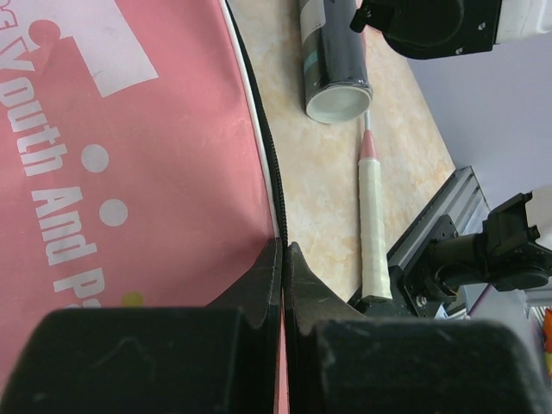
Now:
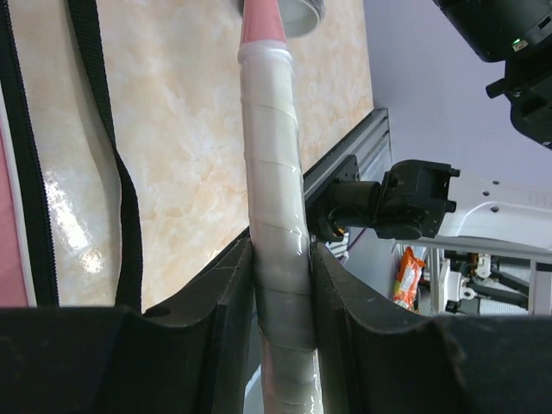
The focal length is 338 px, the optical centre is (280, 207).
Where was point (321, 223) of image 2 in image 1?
[428, 285]
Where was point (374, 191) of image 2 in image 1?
[477, 243]
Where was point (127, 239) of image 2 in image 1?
hidden
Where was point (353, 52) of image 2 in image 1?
[419, 123]
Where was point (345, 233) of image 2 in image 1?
[458, 293]
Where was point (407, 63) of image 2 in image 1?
[477, 120]
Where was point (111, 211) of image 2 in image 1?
hidden
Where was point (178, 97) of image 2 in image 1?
hidden
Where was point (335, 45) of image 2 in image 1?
[400, 122]
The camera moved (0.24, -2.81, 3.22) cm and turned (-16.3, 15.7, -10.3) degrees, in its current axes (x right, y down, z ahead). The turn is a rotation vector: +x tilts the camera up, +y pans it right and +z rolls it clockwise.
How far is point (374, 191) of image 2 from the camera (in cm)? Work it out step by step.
In image 1: (477, 243)
Lens distortion: small
With the camera's turn undone = (477, 243) rotated by (16.3, -15.7, 10.3) degrees = (367, 171)
Disparity in y = 171 − 191 = -20 px
Pixels from centre = 171 − 207 = -36 px
Depth = (focal length × move down − pixels from centre × move ahead) ÷ disparity = (338 × (-2.81) − (-36) × 3.22) ÷ (-20) = (-949.78 − (-115.92)) ÷ (-20) = -833.86 ÷ (-20) = 41.7 cm
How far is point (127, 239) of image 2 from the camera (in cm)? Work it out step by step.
In image 1: hidden, so can't triangulate
Estimated depth ≈ 21.4 cm
